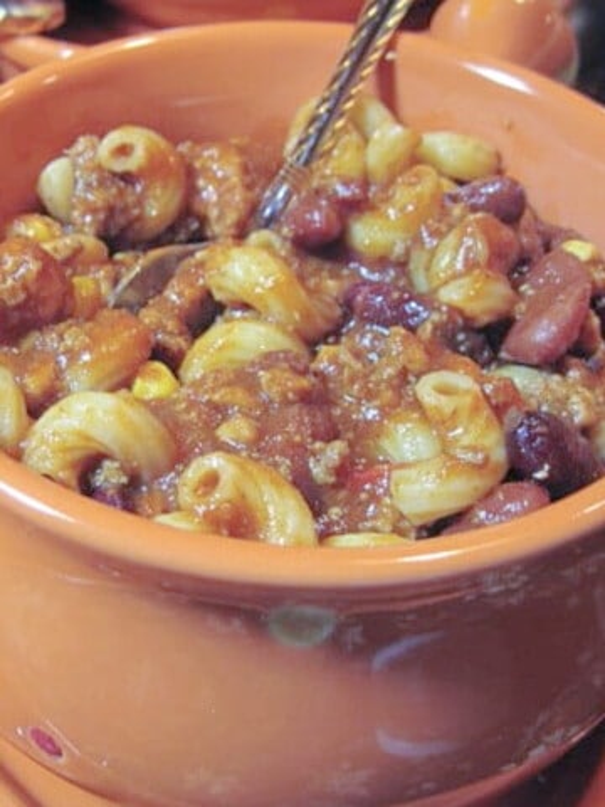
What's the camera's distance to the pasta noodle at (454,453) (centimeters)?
Close to 30.8 cm.
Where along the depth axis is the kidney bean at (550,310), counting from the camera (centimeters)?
Roughly 33.8 cm.
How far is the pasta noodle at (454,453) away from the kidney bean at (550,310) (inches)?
I get 1.7 in.
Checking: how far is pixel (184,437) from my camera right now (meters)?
Approximately 0.312 m.
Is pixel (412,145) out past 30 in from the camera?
No.
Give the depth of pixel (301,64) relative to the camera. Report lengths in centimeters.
The depth is 38.4 cm.
